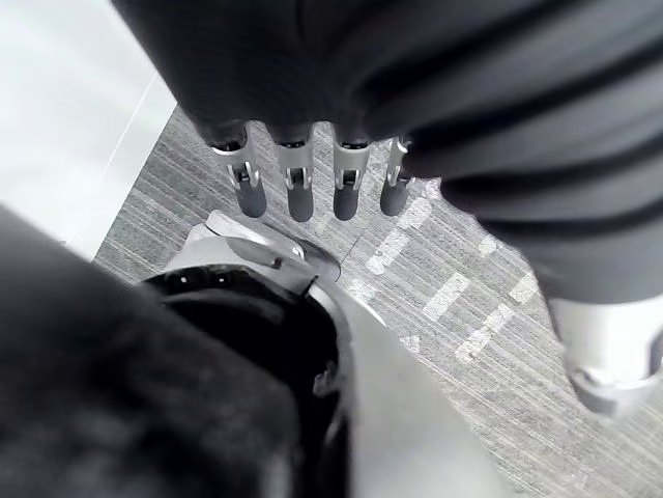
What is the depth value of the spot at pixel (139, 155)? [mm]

From where the picture was taken, the spot at pixel (139, 155) is about 585 mm away.

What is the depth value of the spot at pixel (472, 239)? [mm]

From where the picture was taken, the spot at pixel (472, 239) is about 626 mm away.

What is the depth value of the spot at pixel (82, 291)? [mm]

From where the picture was taken, the spot at pixel (82, 291) is about 63 mm away.

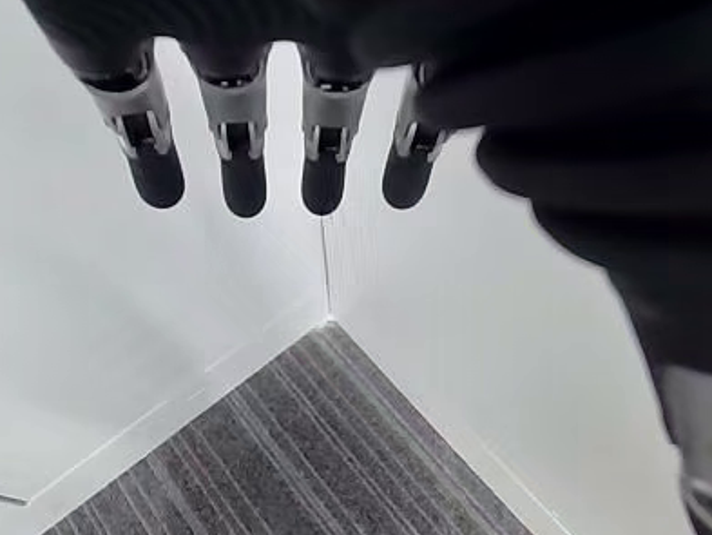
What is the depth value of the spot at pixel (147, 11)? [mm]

From where the picture was taken, the spot at pixel (147, 11) is about 73 mm away.

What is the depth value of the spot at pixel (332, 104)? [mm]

From where the picture was taken, the spot at pixel (332, 104) is about 154 mm away.

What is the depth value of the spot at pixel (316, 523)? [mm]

From where the picture was taken, the spot at pixel (316, 523) is about 595 mm away.

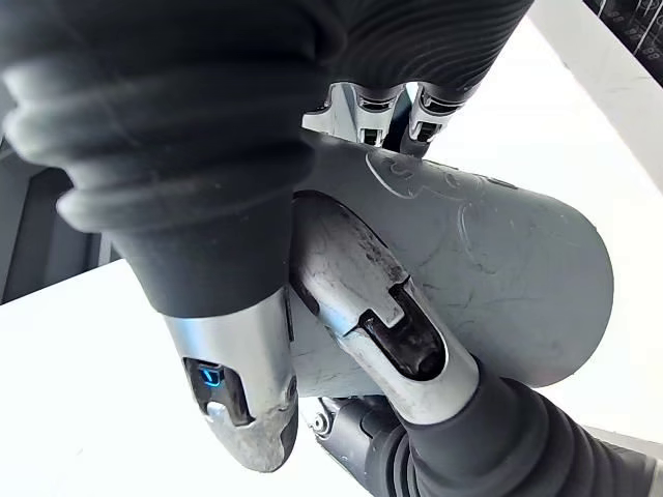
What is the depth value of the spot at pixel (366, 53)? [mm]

From where the picture was taken, the spot at pixel (366, 53) is about 68 mm away.

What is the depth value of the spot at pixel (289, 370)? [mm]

From where the picture was taken, the spot at pixel (289, 370) is about 70 mm away.

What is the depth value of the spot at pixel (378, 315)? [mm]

From where the picture was taken, the spot at pixel (378, 315) is about 65 mm away.

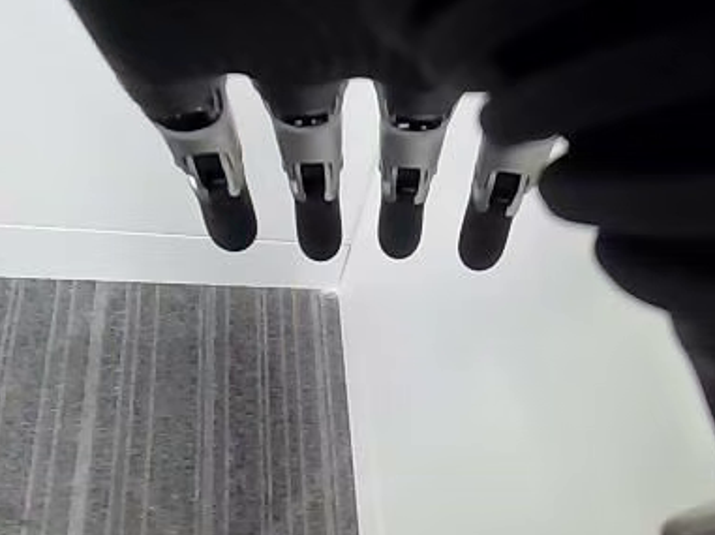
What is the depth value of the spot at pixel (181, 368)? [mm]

From where the picture was taken, the spot at pixel (181, 368) is about 664 mm away.

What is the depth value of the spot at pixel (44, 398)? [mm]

From where the picture was taken, the spot at pixel (44, 398) is about 624 mm away.

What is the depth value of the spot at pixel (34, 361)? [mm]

From where the picture was taken, the spot at pixel (34, 361) is about 645 mm away.

